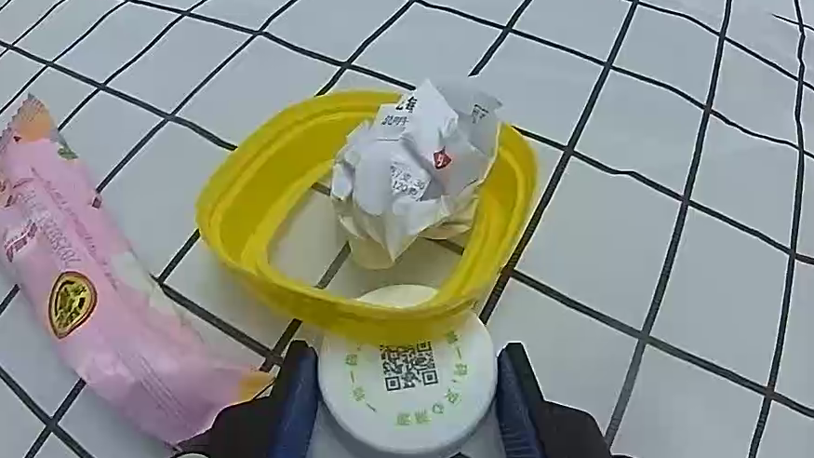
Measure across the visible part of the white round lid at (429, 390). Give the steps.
Physical size ≈ 3.4 cm
Edges: (327, 405), (494, 381)
Size in pixels = √((494 - 327)² + (405 - 381)²) = 169 px
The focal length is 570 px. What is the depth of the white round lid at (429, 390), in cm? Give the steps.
Depth = focal length × physical size / size in pixels = 570 × 3.4 / 169 = 11.5 cm
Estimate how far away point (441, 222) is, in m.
0.112
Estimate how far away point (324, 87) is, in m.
0.176
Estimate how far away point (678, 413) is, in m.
0.118
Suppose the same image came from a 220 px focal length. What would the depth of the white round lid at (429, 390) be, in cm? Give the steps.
Depth = focal length × physical size / size in pixels = 220 × 3.4 / 169 = 4.4 cm
